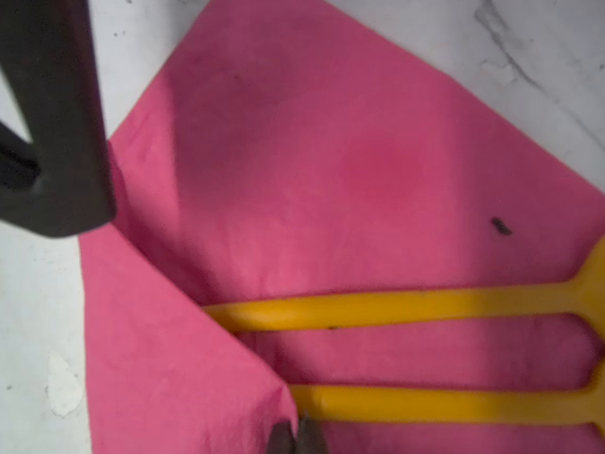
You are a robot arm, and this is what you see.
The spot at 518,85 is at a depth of 12 cm.
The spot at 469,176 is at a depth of 11 cm.
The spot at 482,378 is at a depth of 10 cm.
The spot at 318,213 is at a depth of 11 cm.
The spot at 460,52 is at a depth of 12 cm.
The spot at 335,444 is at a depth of 10 cm.
